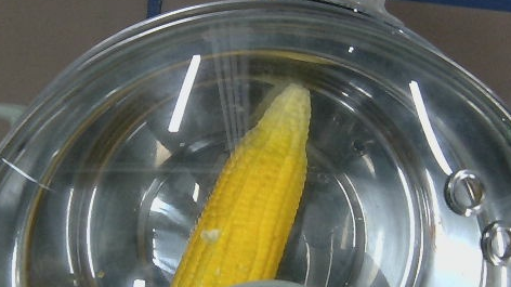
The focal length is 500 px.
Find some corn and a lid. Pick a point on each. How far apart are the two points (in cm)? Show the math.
Corn: at (240, 235), depth ≈ 24.5 cm
Lid: at (432, 227), depth ≈ 26.2 cm
Gap in the image plane ≈ 10.0 cm
Depth gap = 26.2 − 24.5 = 1.7 cm
Straight-line distance = √(gap in the image plane² + depth gap²) = √(10.0² + 1.7²) = 10.1 cm
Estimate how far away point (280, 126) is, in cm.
24.3
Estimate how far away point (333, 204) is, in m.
0.292
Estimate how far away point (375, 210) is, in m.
0.282
